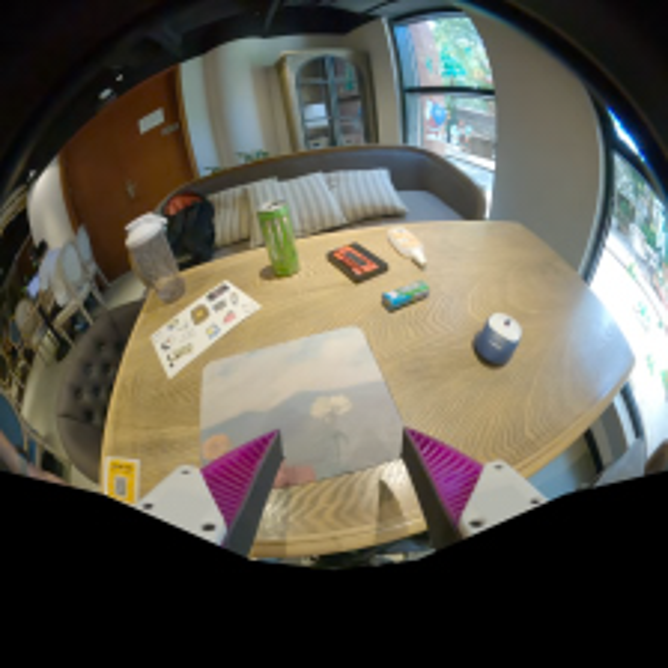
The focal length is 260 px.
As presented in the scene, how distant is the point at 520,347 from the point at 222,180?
5.434 feet

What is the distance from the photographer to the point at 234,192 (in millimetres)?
1243

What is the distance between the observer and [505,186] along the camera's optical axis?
3.330ft

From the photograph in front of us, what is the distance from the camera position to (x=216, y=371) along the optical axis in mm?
376

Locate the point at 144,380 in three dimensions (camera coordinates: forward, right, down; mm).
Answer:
(378, -348, 86)

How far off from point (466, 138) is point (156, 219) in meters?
1.989

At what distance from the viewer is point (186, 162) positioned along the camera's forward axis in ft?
6.791

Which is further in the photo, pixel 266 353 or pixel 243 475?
pixel 266 353

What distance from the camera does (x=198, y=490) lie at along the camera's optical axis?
79mm

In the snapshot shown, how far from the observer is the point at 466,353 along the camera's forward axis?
353 millimetres

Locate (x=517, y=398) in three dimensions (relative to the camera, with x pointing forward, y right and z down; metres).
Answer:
(0.288, 0.254, 0.090)

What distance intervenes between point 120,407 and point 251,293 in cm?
35.3

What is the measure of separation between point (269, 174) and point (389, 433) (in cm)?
151.9

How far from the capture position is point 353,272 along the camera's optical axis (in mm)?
485

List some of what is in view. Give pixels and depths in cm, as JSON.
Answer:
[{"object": "table", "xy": [538, 374], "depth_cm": 30.5}]

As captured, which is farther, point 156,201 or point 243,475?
point 156,201

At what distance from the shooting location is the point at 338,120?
6.195ft

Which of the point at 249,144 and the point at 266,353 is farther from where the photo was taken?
the point at 249,144
